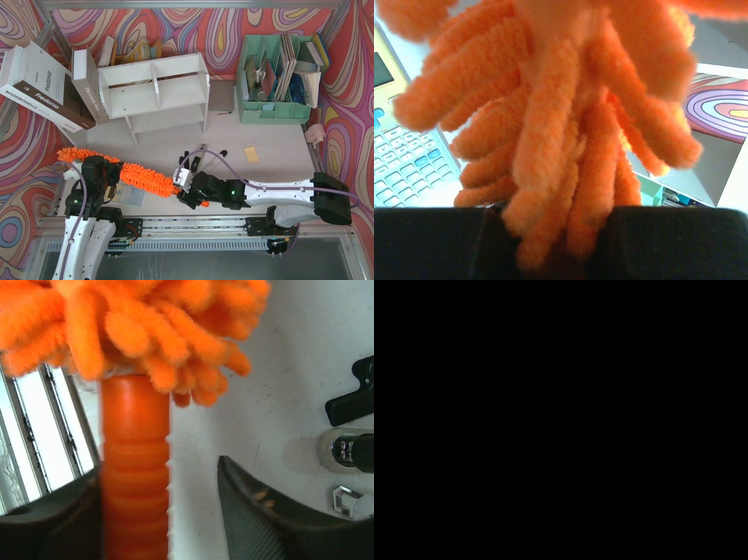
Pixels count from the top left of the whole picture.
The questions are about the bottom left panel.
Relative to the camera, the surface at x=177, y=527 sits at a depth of twenty-three centimetres.
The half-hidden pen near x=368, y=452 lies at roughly nineteen centimetres from the camera.
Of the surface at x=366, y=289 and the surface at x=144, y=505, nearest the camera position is the surface at x=144, y=505.
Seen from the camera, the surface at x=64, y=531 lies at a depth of seven centimetres.
